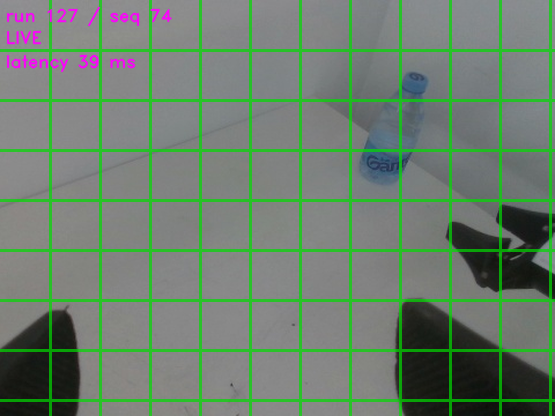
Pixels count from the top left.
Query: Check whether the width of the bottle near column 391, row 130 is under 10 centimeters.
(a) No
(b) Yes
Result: (b) Yes
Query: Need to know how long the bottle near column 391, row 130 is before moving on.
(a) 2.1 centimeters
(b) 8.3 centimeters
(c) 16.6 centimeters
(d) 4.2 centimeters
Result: (c) 16.6 centimeters
